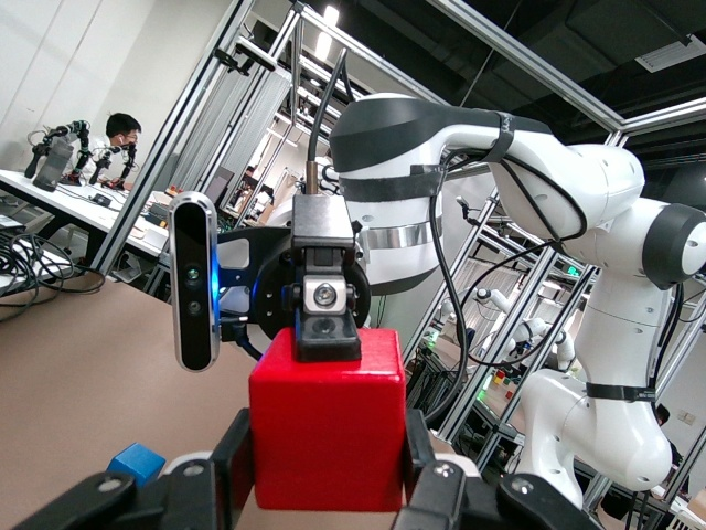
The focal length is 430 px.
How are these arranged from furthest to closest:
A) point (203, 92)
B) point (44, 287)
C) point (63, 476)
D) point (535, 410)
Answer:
point (203, 92), point (44, 287), point (535, 410), point (63, 476)

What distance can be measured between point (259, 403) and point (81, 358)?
2.513 feet

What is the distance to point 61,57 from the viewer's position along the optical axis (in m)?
2.944

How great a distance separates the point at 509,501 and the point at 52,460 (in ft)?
1.982

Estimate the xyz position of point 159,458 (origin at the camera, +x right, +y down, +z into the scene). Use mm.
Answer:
(-252, 242, 543)

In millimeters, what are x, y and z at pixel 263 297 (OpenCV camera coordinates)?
(-57, 17, 261)

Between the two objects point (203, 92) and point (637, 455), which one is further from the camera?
point (203, 92)

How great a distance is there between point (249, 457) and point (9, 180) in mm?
1920

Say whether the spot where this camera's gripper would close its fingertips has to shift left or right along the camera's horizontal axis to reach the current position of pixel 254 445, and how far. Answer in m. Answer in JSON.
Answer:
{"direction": "left", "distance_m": 0.023}

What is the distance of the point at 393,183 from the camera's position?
0.382m

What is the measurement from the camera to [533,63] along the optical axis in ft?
4.133

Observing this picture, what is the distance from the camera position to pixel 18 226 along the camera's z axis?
3.295 ft

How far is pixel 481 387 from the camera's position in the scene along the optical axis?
1.525m

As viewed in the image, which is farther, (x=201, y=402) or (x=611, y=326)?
(x=201, y=402)

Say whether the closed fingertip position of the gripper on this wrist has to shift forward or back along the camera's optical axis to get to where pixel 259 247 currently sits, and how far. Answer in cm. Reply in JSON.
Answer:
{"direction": "forward", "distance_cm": 12.8}

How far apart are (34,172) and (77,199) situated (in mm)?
178

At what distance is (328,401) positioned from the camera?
13.5 centimetres

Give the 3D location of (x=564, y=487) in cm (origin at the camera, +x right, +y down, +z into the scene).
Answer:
(34.5, 36.2, 70.4)

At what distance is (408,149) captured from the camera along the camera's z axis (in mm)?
381

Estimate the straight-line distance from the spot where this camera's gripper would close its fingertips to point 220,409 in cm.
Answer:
74.6

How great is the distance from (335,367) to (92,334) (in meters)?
0.875

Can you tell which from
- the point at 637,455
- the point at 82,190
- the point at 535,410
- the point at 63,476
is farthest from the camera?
the point at 82,190

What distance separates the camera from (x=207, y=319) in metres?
0.219

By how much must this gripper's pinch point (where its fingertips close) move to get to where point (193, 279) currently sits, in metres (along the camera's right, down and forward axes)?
(-0.071, -0.057, 0.048)

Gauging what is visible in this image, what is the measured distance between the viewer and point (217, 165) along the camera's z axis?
1.697 m

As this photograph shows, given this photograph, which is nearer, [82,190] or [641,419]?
[641,419]

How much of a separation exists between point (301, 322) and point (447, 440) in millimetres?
1610
